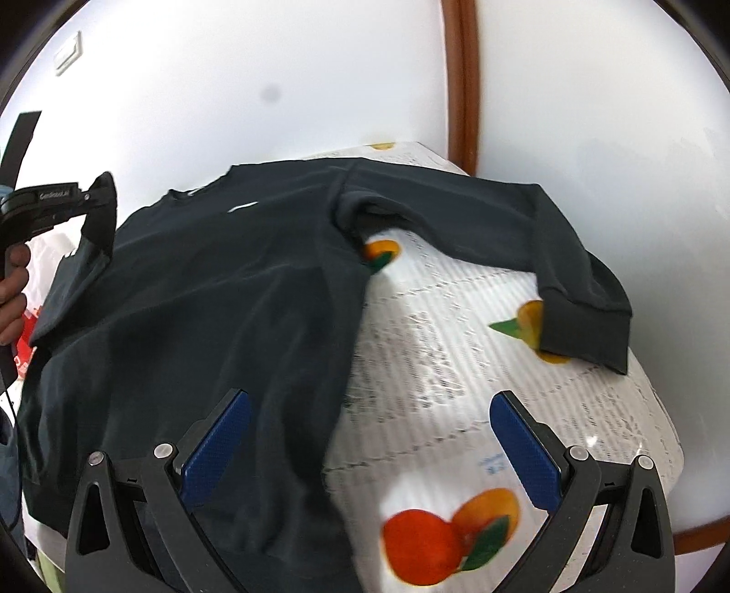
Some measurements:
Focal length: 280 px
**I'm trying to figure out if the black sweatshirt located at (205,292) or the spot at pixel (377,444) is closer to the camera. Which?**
spot at pixel (377,444)

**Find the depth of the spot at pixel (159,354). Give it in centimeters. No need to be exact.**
19

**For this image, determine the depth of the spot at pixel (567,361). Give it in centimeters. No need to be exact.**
17

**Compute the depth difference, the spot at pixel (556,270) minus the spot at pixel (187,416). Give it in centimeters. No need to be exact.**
6

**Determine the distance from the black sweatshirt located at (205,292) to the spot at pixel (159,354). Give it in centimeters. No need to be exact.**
7

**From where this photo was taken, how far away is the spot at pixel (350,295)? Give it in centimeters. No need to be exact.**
18

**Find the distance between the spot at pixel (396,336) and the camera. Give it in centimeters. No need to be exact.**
21

